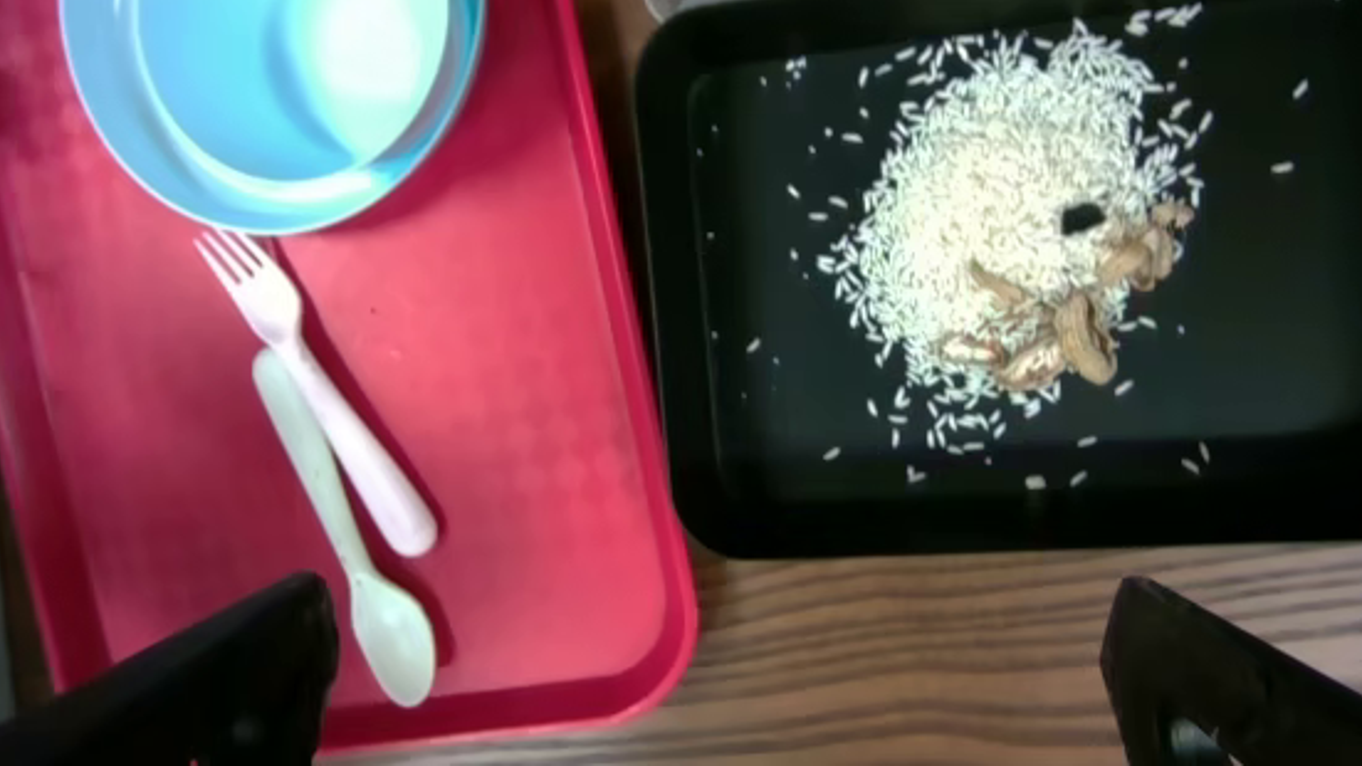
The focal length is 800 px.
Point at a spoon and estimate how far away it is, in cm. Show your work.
Location: (394, 633)
Edges: (257, 360), (426, 698)
Size in pixels = sqrt((426 - 257)**2 + (698 - 360)**2) = 378 px
Physical size ~ 15.6 cm
Distance = focal length * physical size / size in pixels = 800 * 15.6 / 378 = 33.0 cm
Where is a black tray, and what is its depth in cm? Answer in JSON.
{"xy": [1345, 250], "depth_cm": 26.6}
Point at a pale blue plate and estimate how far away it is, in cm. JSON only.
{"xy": [273, 107], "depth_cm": 32.4}
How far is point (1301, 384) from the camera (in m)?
0.272
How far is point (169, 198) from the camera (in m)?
0.320
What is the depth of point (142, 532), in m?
0.358
